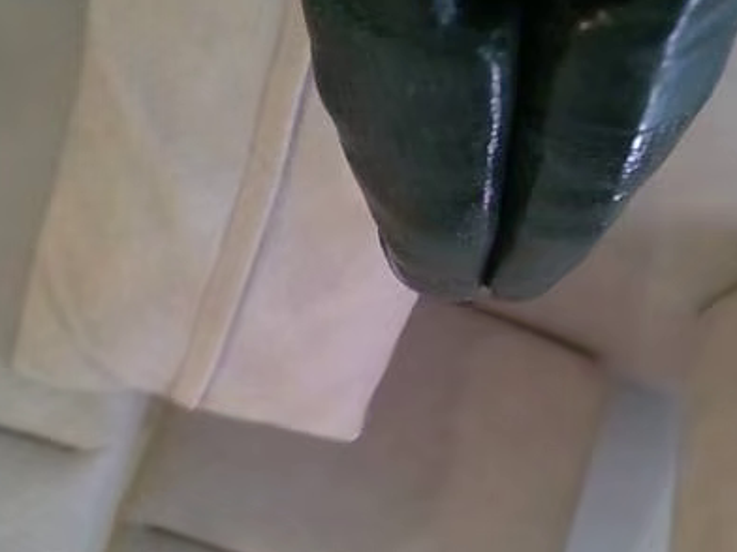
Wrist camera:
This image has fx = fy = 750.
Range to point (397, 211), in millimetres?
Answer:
Approximately 71 mm
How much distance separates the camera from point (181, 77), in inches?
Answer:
Approximately 18.1 in
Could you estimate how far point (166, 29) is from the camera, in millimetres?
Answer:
Approximately 454 mm
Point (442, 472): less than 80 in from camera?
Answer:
Yes
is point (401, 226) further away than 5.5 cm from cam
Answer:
Yes
